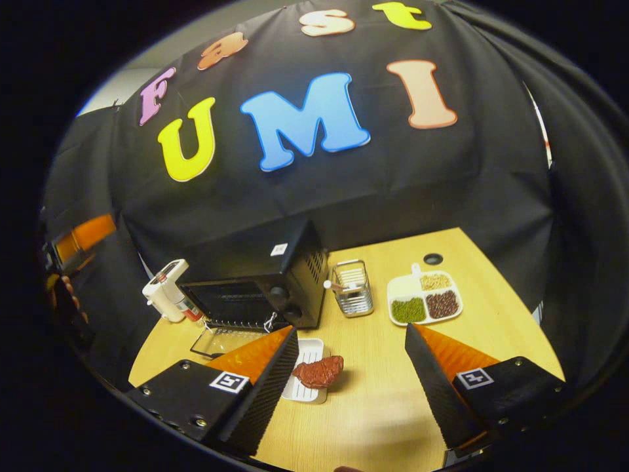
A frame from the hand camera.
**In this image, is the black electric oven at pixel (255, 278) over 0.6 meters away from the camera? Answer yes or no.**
no

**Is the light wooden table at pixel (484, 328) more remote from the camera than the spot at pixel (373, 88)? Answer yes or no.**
no

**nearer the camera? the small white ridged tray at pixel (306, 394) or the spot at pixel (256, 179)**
small white ridged tray at pixel (306, 394)

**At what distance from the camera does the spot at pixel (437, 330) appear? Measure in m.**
0.299

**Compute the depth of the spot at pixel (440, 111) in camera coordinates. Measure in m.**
0.425

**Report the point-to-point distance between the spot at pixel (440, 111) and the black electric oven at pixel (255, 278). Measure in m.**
0.689

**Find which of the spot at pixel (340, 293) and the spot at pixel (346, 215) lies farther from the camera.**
spot at pixel (346, 215)

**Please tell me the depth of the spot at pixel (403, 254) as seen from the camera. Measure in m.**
0.554

